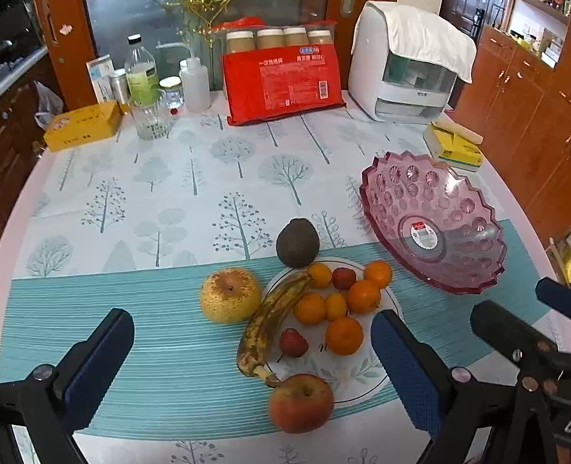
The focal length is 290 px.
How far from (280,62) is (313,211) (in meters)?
0.323

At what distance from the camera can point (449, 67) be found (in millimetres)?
503

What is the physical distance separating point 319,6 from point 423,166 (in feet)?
1.605

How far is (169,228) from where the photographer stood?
1.340 feet

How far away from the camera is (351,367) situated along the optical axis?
1.051 ft

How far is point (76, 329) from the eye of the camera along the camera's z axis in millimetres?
294

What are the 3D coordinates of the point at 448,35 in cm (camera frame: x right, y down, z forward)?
(40.2, -45.2, 47.7)

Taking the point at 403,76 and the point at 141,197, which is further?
the point at 403,76

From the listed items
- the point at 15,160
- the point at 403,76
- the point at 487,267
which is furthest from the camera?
the point at 15,160

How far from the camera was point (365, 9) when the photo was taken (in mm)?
498

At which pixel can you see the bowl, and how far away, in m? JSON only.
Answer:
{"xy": [433, 222], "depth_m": 0.475}

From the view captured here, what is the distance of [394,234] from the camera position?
445 millimetres

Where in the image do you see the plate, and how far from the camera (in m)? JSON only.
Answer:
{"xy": [354, 376], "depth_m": 0.313}

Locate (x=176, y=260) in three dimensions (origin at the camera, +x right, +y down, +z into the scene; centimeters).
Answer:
(-15.1, 4.0, 38.0)

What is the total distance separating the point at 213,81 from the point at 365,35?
0.402 metres

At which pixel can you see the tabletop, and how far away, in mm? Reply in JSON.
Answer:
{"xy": [167, 213], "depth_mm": 425}

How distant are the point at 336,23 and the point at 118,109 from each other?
22.29 inches

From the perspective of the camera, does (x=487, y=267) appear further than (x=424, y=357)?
Yes

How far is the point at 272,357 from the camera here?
0.319 m

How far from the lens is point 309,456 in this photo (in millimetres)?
250
